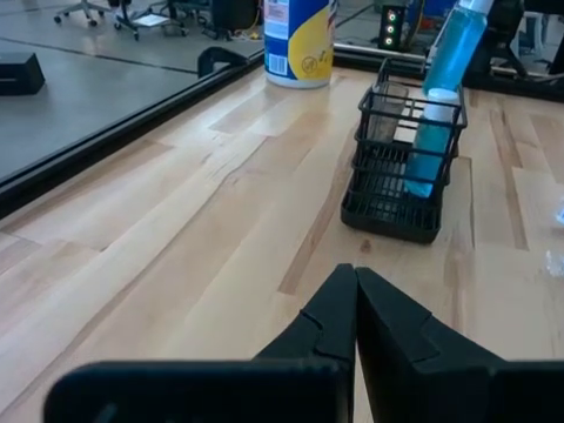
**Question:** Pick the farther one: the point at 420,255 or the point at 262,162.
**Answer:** The point at 262,162 is more distant.

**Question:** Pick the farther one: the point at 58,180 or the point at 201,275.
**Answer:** The point at 58,180 is more distant.

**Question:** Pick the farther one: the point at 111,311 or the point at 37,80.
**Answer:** The point at 37,80 is more distant.

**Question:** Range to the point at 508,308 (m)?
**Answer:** Estimated at 0.243 meters.

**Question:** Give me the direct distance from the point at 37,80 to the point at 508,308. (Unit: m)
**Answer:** approx 3.172 meters

